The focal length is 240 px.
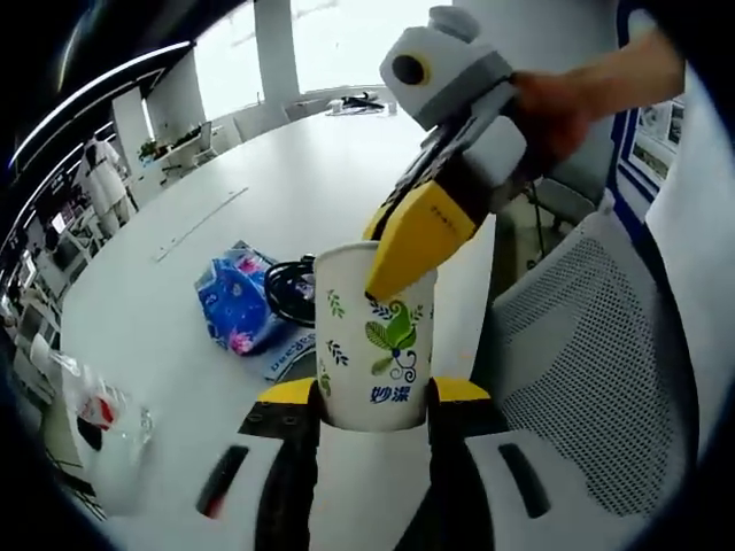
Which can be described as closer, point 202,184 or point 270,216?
point 270,216

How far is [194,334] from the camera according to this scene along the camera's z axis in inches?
9.45

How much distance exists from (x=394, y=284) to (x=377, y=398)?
0.166 feet

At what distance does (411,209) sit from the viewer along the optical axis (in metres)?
0.09

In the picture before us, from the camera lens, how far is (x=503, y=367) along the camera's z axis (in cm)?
20.1

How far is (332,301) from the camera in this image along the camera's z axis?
0.10 metres

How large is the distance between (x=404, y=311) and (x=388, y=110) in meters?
1.50

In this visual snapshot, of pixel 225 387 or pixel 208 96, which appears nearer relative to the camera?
pixel 225 387

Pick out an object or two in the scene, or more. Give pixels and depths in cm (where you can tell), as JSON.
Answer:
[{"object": "white paper cup", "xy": [377, 344], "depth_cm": 9.8}, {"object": "white table", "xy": [230, 195], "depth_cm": 51.5}, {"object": "clear plastic bag", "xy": [103, 419]}, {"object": "blue printed packet", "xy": [236, 301], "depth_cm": 24.6}, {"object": "coiled black cable", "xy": [287, 287]}, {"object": "mesh chair", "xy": [586, 367]}]

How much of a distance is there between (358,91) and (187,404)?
281.9 cm

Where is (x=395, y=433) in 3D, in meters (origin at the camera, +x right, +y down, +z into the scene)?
(0.018, 0.133, 0.169)

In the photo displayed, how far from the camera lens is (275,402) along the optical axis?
7.6 centimetres

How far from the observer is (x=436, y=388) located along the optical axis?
9.8 centimetres

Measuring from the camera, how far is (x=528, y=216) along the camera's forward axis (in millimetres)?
1593

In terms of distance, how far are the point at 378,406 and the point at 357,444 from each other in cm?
11.0

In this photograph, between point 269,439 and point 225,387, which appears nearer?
point 269,439

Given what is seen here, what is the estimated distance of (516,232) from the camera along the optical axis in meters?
1.46

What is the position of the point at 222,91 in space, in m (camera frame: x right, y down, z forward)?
(-2.536, -3.044, 2.557)
